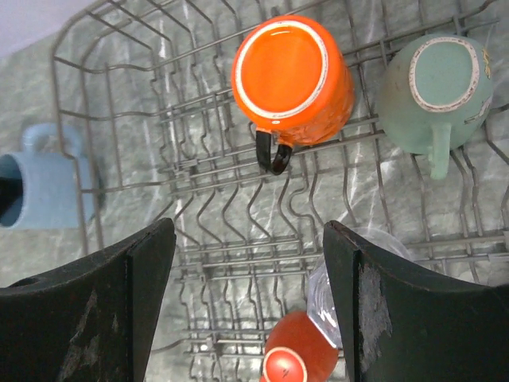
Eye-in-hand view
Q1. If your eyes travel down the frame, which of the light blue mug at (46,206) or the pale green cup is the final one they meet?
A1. the light blue mug

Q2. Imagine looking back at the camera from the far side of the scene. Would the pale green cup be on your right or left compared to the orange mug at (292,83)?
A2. left

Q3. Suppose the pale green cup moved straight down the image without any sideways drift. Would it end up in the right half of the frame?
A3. yes

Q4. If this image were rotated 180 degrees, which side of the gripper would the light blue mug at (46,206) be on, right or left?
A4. right

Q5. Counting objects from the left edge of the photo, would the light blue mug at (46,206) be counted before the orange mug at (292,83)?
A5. yes

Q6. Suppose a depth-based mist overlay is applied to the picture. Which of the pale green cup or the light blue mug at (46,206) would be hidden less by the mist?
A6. the pale green cup

